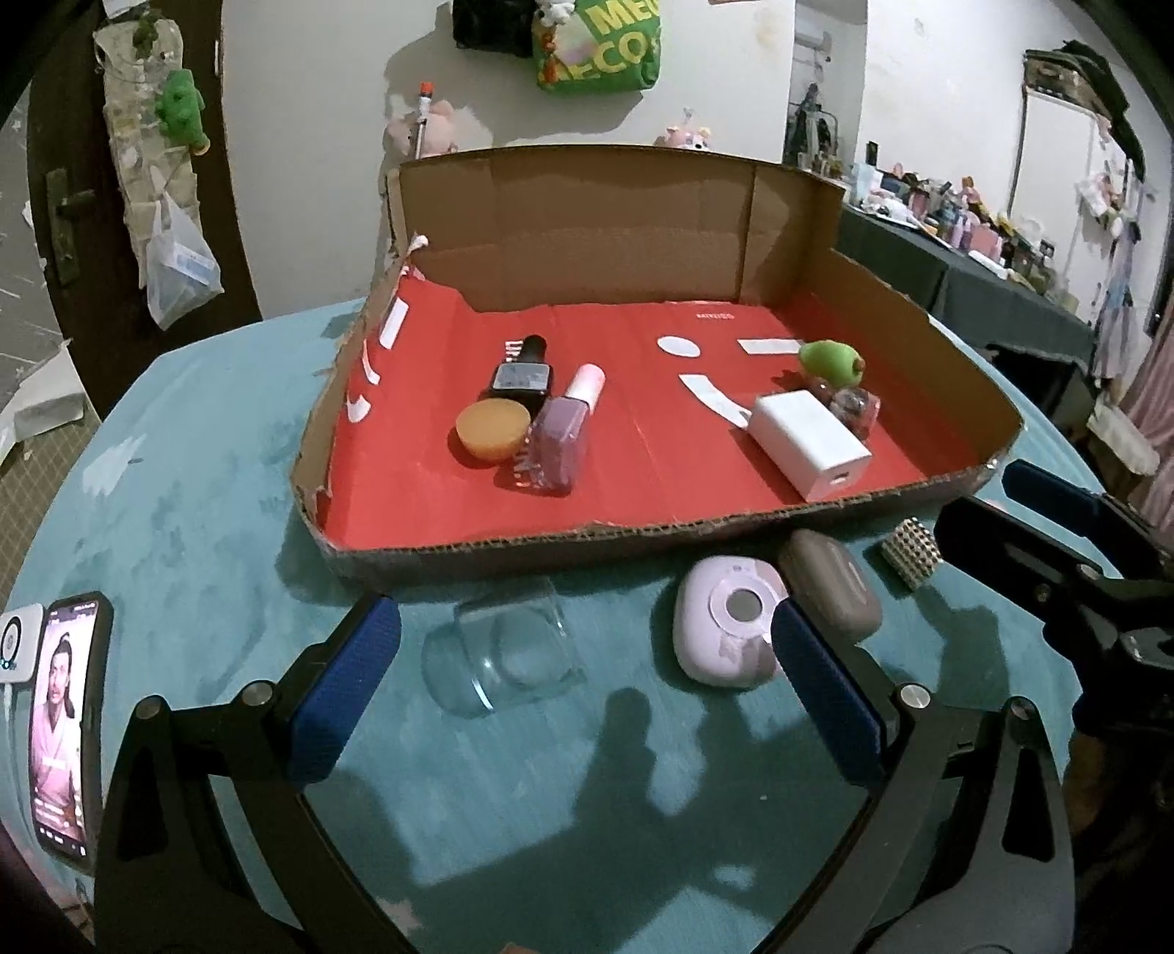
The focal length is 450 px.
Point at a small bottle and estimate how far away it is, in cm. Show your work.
Location: (556, 445)
Opposite edges: (536, 418), (585, 431)
Size in the image = sqrt((585 - 536)**2 + (431 - 418)**2) = 51 px
True size ~ 2.2 cm
Distance = focal length * true size / size in the image = 450 * 2.2 / 51 = 19.4 cm
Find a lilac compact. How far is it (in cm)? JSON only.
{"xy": [727, 597], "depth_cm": 15.1}
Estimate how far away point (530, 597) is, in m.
0.174
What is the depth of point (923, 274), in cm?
76.2
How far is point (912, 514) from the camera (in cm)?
20.8
